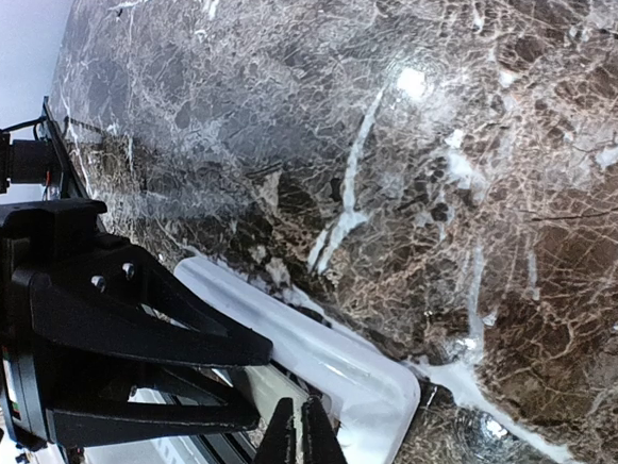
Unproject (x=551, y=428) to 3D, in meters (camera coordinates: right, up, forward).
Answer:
(0.074, -0.060, 0.083)

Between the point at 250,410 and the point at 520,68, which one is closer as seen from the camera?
the point at 520,68

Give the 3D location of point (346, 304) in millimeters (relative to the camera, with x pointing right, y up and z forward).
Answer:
(14, -26, 130)

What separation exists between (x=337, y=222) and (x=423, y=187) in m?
0.04

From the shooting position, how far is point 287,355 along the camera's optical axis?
0.423 feet

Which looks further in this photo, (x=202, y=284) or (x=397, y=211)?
(x=202, y=284)

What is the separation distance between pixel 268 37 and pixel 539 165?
0.12 m

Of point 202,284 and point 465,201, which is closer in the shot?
point 465,201

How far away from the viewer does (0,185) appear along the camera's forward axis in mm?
344

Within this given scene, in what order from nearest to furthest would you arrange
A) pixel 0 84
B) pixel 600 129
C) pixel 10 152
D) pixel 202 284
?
pixel 600 129 < pixel 202 284 < pixel 10 152 < pixel 0 84

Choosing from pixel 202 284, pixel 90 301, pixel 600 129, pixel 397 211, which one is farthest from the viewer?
pixel 202 284

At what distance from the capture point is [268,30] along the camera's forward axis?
147 millimetres

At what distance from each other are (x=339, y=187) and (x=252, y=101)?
0.204 ft

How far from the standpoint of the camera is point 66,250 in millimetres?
115

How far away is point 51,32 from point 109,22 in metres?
0.32

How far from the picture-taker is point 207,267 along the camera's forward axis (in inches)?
6.48

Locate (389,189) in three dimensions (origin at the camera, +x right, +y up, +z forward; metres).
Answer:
(0.027, 0.014, 0.117)

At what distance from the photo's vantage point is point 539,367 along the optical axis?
8.7 cm

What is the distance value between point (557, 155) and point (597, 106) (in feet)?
0.06

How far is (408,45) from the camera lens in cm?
10.8

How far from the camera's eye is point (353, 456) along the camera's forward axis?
11.5cm

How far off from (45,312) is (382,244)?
11.1 cm

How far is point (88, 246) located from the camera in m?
0.13
